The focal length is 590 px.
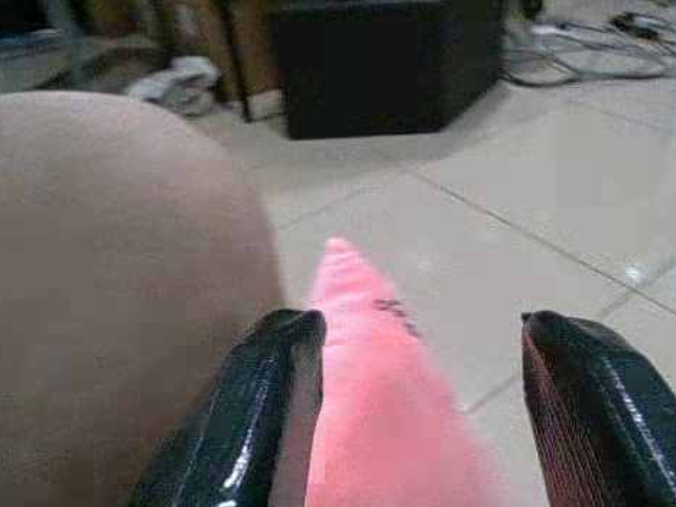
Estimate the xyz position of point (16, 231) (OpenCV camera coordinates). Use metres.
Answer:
(-0.235, -0.016, 0.445)

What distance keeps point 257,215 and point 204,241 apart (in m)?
0.07

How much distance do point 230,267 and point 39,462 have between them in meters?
0.18

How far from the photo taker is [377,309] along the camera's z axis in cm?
42.1

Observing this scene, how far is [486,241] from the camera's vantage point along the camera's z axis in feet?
3.32

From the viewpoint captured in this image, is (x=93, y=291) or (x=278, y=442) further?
(x=93, y=291)

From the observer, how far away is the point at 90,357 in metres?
0.35

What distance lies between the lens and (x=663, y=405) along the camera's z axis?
0.06 m

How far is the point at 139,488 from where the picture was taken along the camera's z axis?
0.06m

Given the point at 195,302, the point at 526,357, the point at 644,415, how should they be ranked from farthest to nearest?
the point at 195,302
the point at 526,357
the point at 644,415

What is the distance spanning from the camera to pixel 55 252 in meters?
0.42

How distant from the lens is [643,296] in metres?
0.87

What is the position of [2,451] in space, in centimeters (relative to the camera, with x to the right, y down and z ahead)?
(-16.6, 9.9, 29.8)

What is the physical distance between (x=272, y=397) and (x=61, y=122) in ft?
2.02

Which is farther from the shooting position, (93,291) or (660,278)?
(660,278)

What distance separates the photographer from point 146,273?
0.41 metres

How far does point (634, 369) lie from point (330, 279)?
37.5cm

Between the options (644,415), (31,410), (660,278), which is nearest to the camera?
(644,415)

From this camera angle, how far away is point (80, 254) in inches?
16.48

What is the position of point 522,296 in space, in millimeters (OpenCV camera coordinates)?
(289, 68, 900)

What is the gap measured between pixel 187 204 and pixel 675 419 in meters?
0.44

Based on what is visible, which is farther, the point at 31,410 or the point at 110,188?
the point at 110,188

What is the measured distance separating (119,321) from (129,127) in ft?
0.93
